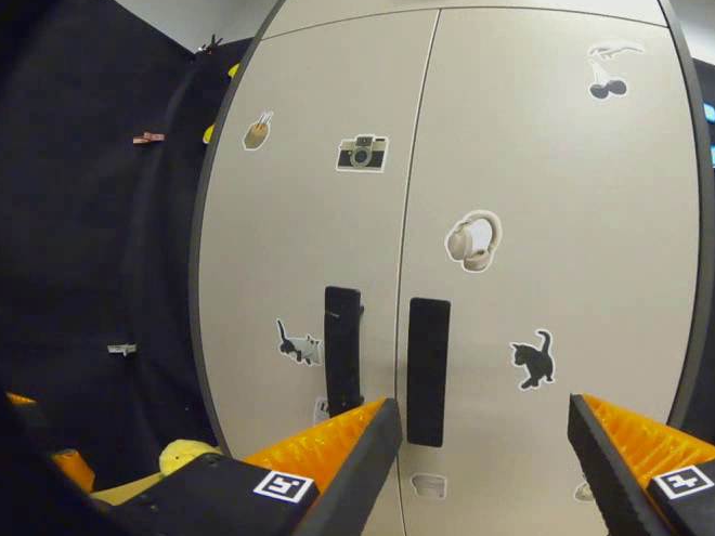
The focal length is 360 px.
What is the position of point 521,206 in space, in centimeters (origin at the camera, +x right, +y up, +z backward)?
(12.8, 5.6, -24.7)

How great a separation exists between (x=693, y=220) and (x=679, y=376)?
0.159 metres

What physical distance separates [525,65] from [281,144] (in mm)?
262

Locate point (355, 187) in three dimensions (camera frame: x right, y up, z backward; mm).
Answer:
(-4, 81, -309)

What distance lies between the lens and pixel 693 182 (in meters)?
0.175

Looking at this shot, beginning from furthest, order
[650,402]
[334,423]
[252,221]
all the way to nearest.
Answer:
[252,221] → [650,402] → [334,423]

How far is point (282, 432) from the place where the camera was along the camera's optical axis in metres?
0.365

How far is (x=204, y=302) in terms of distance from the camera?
40.2cm

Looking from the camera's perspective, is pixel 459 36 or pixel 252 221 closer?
pixel 459 36

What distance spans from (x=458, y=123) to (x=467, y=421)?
11.87 inches

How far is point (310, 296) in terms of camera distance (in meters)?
0.331

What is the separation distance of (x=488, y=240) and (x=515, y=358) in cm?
11.4

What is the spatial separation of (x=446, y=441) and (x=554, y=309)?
17.5cm

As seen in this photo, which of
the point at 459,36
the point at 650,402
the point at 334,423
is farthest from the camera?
the point at 459,36

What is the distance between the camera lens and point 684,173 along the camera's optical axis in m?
0.179

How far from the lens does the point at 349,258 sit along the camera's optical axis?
312 mm

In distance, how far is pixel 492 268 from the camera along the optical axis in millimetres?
259

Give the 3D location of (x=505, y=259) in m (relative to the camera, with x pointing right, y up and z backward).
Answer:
(0.116, 0.007, -0.254)

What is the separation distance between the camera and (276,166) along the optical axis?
348 mm

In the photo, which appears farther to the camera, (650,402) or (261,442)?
(261,442)

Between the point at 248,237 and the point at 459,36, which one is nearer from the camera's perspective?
the point at 459,36

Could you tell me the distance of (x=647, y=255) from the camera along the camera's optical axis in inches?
7.90

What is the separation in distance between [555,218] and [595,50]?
0.665ft
